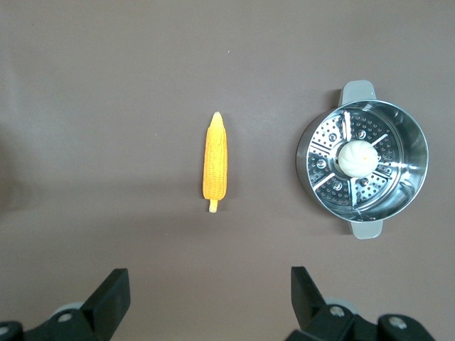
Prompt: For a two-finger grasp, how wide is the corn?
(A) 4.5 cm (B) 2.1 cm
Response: (A) 4.5 cm

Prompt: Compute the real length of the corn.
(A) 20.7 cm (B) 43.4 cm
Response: (A) 20.7 cm

